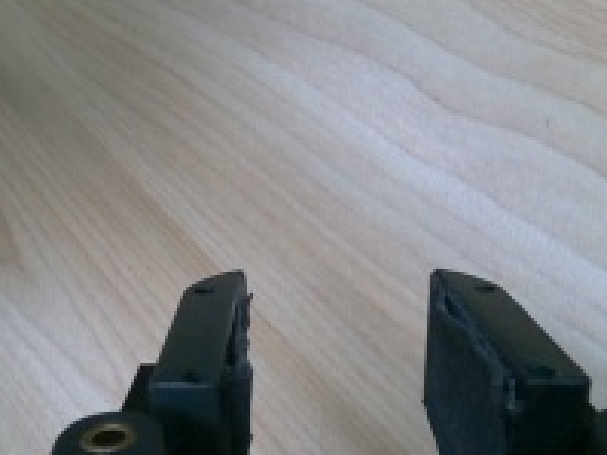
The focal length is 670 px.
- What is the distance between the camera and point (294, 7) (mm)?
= 196
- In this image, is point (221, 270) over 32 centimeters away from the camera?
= no
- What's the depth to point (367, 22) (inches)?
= 7.4
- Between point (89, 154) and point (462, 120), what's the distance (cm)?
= 10.2
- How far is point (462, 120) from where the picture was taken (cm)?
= 16.9
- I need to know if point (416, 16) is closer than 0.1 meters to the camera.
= no
